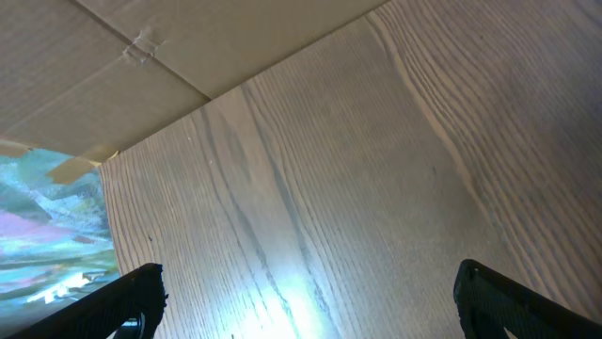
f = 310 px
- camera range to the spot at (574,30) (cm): 33.1
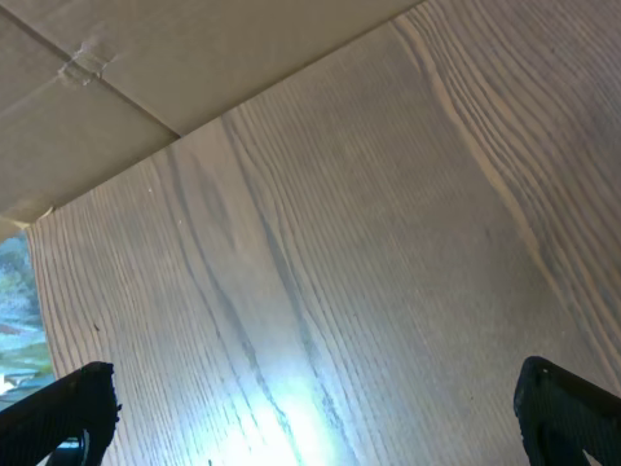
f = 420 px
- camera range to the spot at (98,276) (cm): 41.9
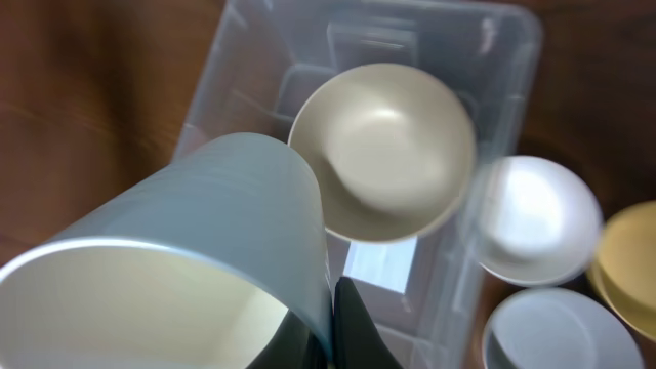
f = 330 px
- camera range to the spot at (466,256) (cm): 24.8
